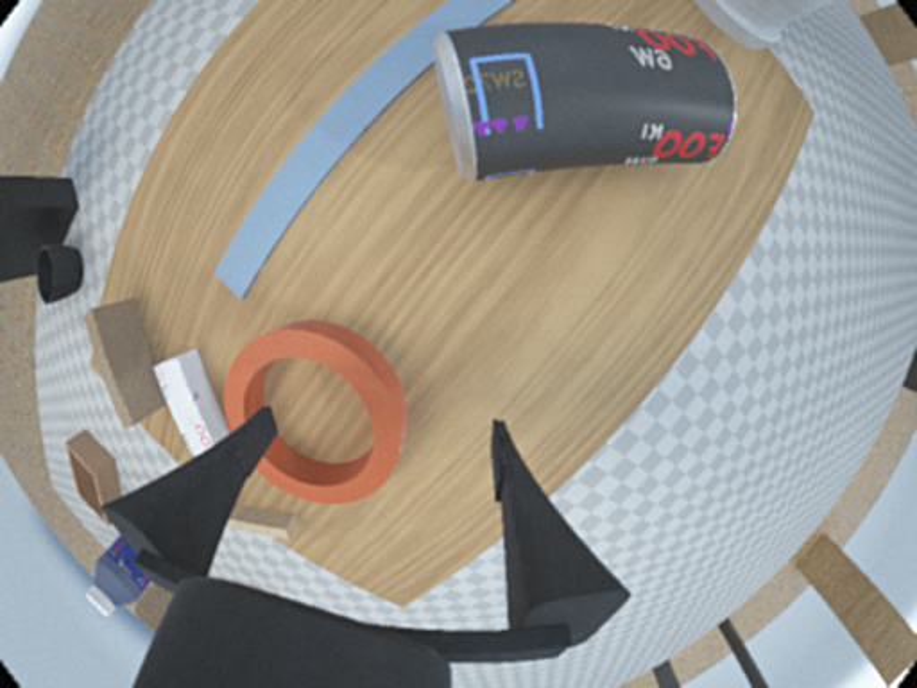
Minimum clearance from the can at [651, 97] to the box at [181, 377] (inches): 7.3
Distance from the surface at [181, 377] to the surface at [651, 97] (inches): 10.5
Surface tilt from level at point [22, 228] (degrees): 90
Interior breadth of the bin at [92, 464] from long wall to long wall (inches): 1.9
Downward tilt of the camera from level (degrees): 75
